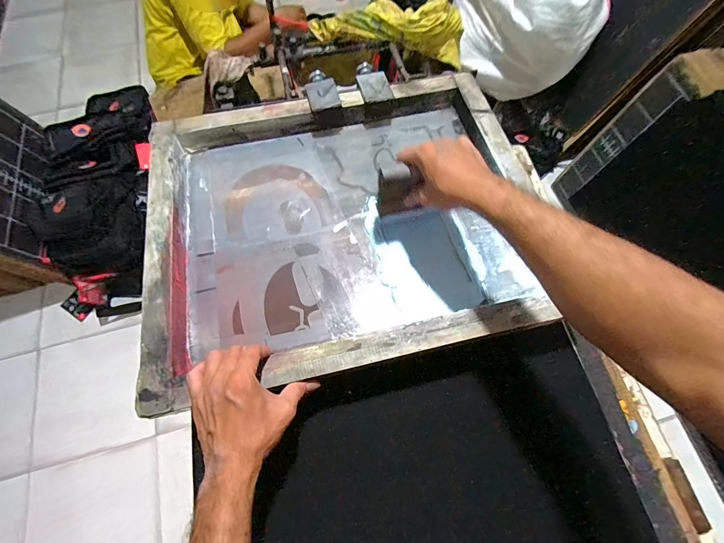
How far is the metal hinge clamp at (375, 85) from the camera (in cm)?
61.8
